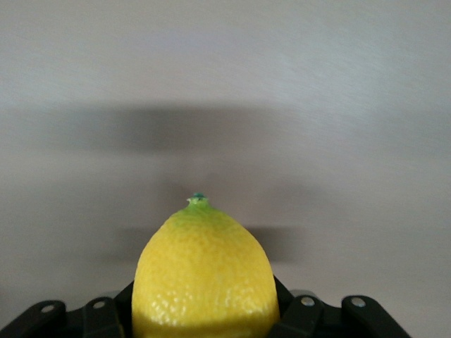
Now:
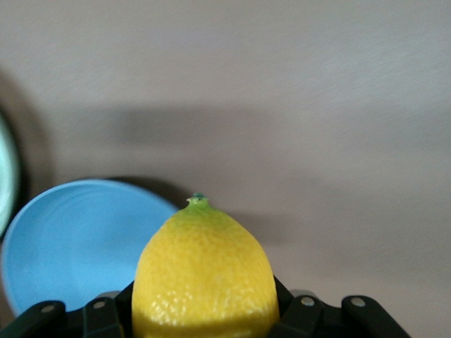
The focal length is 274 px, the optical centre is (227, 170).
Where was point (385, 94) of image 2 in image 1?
[49, 140]
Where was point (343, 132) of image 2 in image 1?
[20, 177]
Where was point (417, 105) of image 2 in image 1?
[81, 150]
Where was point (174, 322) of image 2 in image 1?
moved
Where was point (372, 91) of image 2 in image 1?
[36, 136]
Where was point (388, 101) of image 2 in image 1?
[54, 147]
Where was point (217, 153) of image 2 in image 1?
out of view
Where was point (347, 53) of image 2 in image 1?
[2, 98]
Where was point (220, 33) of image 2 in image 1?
out of view
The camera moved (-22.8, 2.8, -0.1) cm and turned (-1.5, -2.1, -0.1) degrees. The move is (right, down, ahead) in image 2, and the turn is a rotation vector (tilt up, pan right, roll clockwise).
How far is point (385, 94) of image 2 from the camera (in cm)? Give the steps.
Same point in image 1: (49, 140)
Lens distortion: small
Corrected for the turn = (49, 140) rotated by (1.5, 2.1, 0.1) degrees = (62, 133)
Disparity in x = 62 − 385 = -323 px
Pixels from centre = 62 − 227 = -165 px
Depth = (focal length × move right − pixels from centre × move ahead) ÷ disparity = (274 × (-22.8) − (-165) × (-0.1)) ÷ (-323) = (-6247.2 − 16.5) ÷ (-323) = -6263.7 ÷ (-323) = 19.4 cm
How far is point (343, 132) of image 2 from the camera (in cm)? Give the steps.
Same point in image 1: (20, 177)
Lens distortion: small
Corrected for the turn = (20, 177) rotated by (1.5, 2.1, 0.1) degrees = (35, 169)
Disparity in x = 35 − 343 = -308 px
Pixels from centre = 35 − 227 = -192 px
Depth = (focal length × move right − pixels from centre × move ahead) ÷ disparity = (274 × (-22.8) − (-192) × (-0.1)) ÷ (-308) = (-6247.2 − 19.2) ÷ (-308) = -6266.4 ÷ (-308) = 20.3 cm
